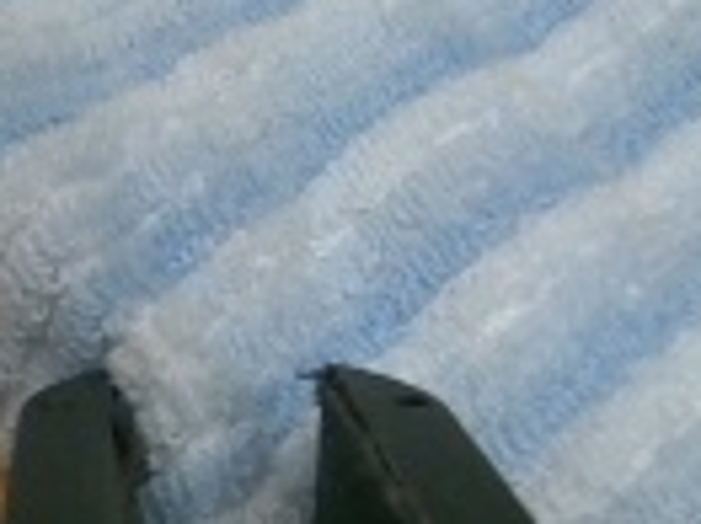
Prompt: Judge whether pixel [548, 382] lies more than 0.2 m away from the camera.
Response: no

Prompt: What's the extra depth of pixel [387, 56] beyond pixel [211, 205]? No need to be exact. Answer in a sentence.
Response: Pixel [387, 56] is 0.03 m farther back.

Prompt: Pixel [98, 323] is how far from the camera? No need to be exact. Tell me briefly.
Response: Maybe 0.09 m.

Prompt: Is the gap between the camera and pixel [430, 462] smaller than 0.1 m?
Response: yes

Prompt: Give me the depth of pixel [238, 286]. No need to be exact. Tell me briefly.
Response: Close to 0.10 m.

